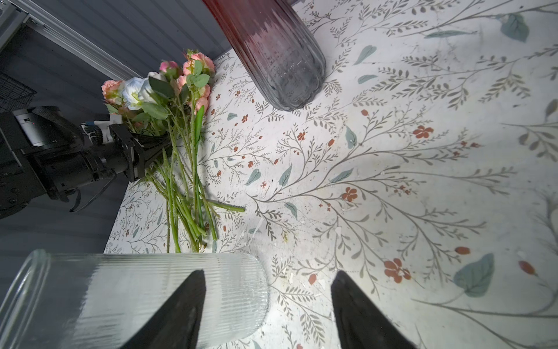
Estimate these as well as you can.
Which of pixel (377, 249) and pixel (77, 242) is the camera farther from?
Probably pixel (77, 242).
